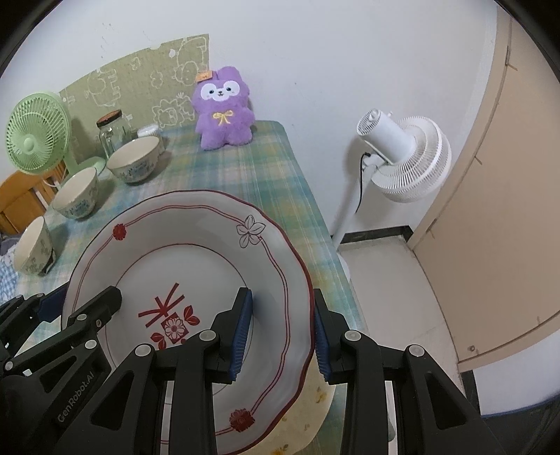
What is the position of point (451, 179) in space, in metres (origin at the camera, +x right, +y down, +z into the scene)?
(0.852, -0.301, 0.778)

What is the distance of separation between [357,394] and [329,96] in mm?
681

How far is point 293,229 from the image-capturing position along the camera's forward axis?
0.310m

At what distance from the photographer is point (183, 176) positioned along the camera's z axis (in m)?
0.387

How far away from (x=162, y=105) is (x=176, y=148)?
0.160 m

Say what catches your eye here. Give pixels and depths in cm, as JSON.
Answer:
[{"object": "yellow-patterned plate", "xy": [311, 402], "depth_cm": 13.7}]

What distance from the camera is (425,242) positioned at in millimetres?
1062

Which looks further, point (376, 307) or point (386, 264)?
point (386, 264)

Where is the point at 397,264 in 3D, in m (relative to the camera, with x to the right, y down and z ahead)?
(0.707, 0.145, 1.140)

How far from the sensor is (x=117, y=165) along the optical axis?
0.342 meters

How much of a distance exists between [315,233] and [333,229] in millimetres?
784

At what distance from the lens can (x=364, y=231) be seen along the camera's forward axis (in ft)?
3.804

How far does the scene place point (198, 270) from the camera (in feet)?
0.462

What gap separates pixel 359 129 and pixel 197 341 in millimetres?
604

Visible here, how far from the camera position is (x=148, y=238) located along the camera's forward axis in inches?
5.67

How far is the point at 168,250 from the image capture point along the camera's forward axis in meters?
0.148

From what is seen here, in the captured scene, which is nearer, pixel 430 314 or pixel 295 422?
pixel 295 422

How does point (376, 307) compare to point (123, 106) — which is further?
point (376, 307)
